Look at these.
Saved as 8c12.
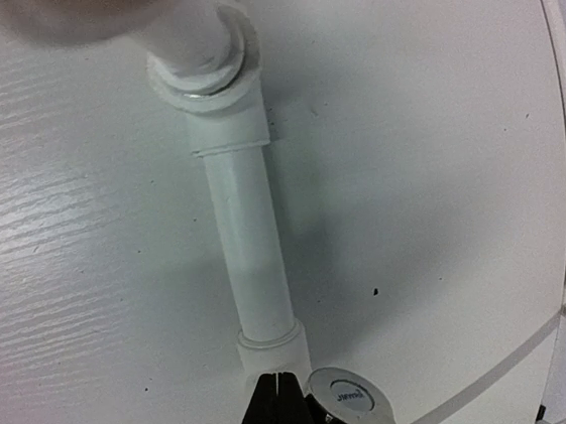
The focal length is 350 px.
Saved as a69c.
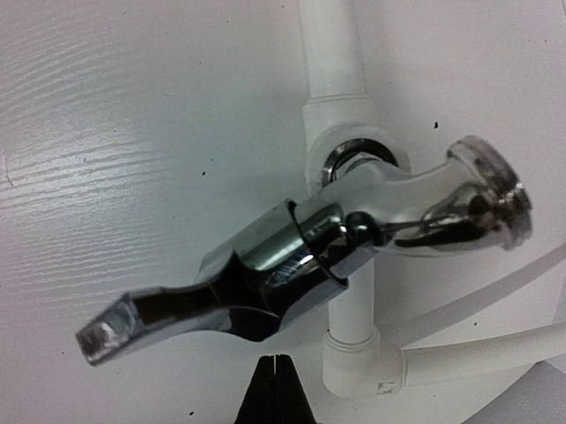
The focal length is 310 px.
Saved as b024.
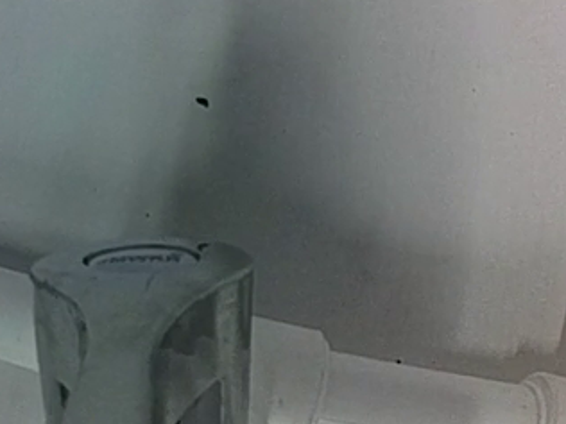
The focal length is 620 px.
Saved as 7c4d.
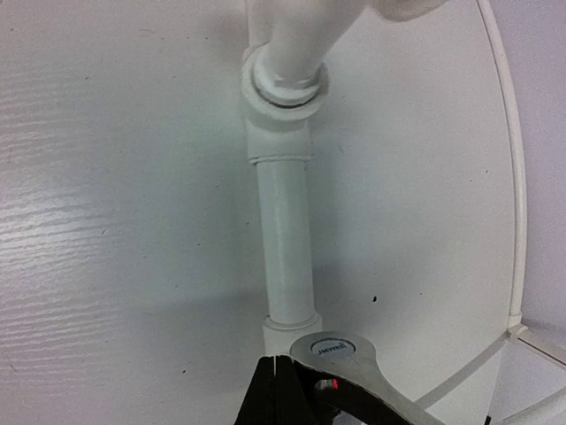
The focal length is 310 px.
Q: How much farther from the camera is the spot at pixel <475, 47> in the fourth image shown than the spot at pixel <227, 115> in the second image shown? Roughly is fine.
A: 0.16 m.
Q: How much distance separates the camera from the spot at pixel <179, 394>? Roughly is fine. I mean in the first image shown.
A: 0.16 m.
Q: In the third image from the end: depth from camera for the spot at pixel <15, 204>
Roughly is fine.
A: 0.12 m.
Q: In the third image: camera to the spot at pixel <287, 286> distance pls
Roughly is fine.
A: 0.18 m.
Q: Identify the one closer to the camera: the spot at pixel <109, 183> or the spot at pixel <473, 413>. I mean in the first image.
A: The spot at pixel <109, 183>.
